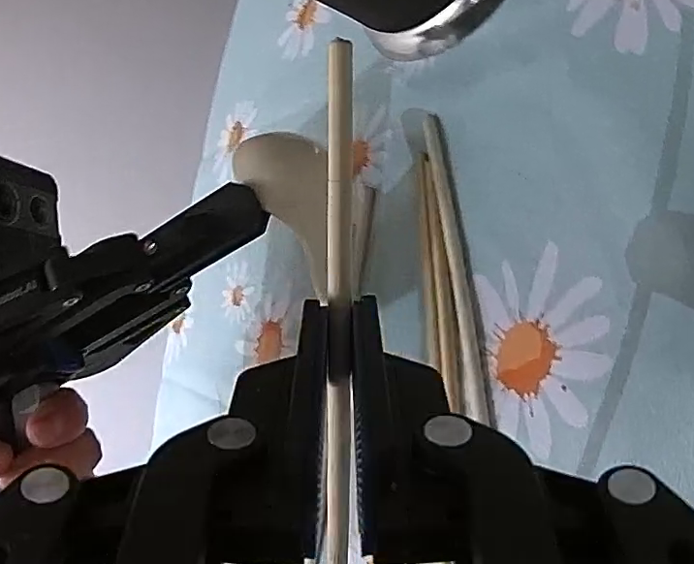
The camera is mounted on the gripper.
1. I'd like the distance from the camera to the spoon @ (288, 188). Give it in centimetres. Reply in plain English.
Somewhere near 20.2 cm.
2. I'd like the distance from the camera to point (123, 140). Give it in centimetres. Reply in plain English.
Somewhere near 143.5 cm.
3. I'd like the distance from the camera to point (386, 217). Give it in centimetres. Reply in plain English.
Somewhere near 24.6 cm.
4. I'd like the distance from the camera to point (653, 268). Give it in centimetres. Reply in plain English.
Somewhere near 14.7 cm.
